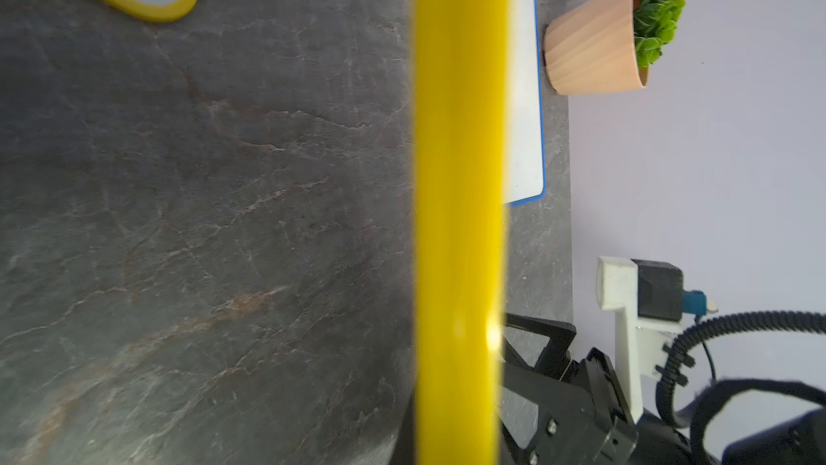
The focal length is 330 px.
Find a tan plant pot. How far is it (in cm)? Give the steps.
Position in the image: (588, 43)
Endpoints: (543, 44), (633, 35)
Apparent size = √((633 - 543)² + (44 - 35)²) = 90 px
True size ≈ 12.1 cm
Distance from the camera = focal length × true size / apparent size = 330 × 12.1 / 90 = 44.4 cm
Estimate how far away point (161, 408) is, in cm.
15.4
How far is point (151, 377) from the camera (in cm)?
15.1
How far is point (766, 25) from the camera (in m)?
0.465
